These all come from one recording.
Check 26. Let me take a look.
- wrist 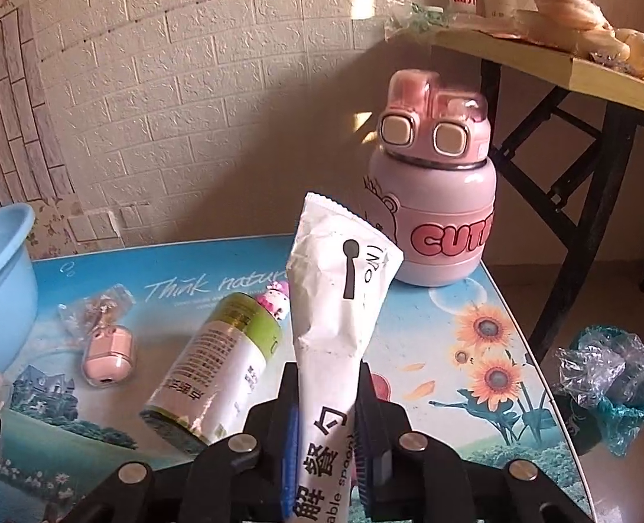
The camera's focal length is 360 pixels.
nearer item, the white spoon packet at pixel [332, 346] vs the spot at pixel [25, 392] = the white spoon packet at pixel [332, 346]
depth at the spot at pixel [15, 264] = 0.227 meters
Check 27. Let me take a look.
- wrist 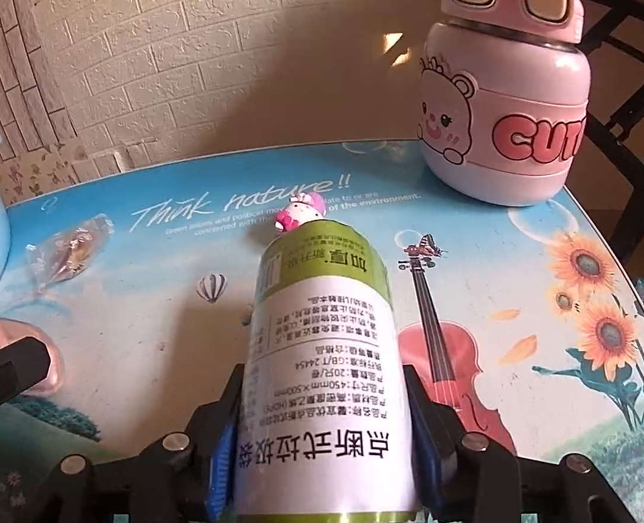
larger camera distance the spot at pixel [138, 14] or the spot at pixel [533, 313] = the spot at pixel [138, 14]
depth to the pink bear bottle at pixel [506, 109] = 0.152 meters
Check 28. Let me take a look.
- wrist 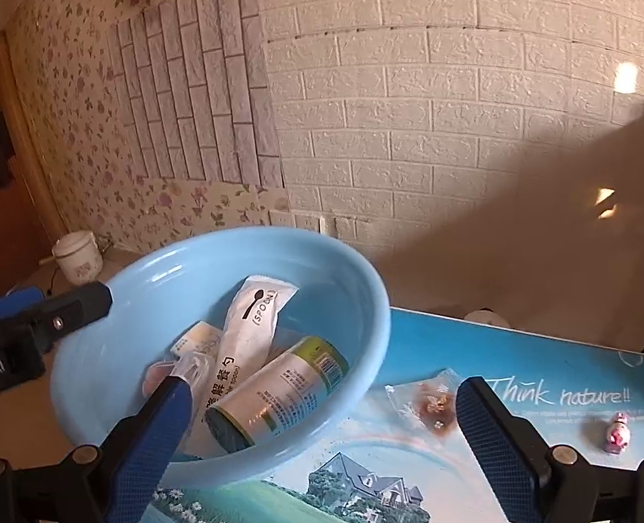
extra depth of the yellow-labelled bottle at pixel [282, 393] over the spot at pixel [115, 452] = 0.136 meters
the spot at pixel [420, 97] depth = 0.696 meters
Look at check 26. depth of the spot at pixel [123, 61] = 0.656 meters
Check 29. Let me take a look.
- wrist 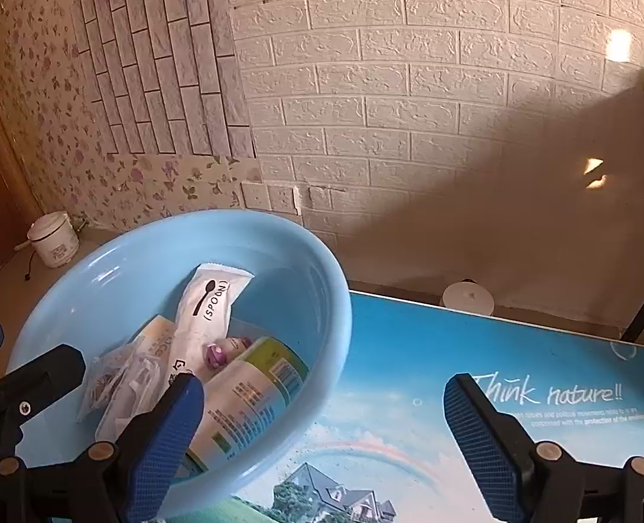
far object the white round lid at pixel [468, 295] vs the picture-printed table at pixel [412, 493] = the white round lid
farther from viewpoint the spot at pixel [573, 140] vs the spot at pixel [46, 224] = the spot at pixel [46, 224]
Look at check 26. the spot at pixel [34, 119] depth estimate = 0.703 meters
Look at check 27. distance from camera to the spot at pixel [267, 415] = 0.080 meters
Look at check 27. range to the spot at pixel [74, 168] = 0.842 meters
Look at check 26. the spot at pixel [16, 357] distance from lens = 0.235 meters
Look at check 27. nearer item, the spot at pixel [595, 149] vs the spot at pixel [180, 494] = the spot at pixel [180, 494]
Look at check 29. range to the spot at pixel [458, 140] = 0.692 meters
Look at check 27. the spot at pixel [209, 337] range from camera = 0.153 meters
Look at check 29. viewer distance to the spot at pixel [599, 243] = 0.676 meters
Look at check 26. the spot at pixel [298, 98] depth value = 0.745 meters
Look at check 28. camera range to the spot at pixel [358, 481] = 0.218 meters
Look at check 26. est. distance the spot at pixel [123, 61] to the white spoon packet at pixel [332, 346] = 0.875 meters
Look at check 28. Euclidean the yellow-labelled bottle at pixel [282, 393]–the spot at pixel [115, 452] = 0.143 meters
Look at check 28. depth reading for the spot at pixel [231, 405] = 0.190 meters
